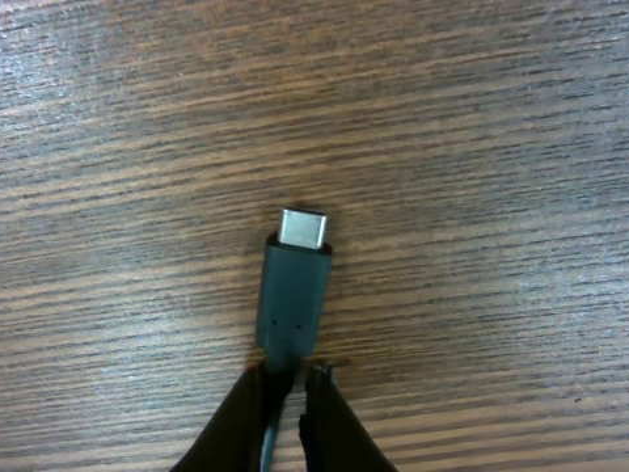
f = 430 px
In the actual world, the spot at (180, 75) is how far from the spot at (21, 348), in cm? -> roughly 7.0 centimetres
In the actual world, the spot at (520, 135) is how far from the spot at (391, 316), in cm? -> roughly 4.2 centimetres
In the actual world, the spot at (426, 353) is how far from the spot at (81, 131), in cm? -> roughly 8.2 centimetres
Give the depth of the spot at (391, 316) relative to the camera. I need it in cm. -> Roughly 9.0 centimetres from the viewpoint.
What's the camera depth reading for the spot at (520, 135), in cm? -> About 7.6 centimetres from the camera.
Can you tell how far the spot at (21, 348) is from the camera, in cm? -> I'd say 8.9 centimetres.
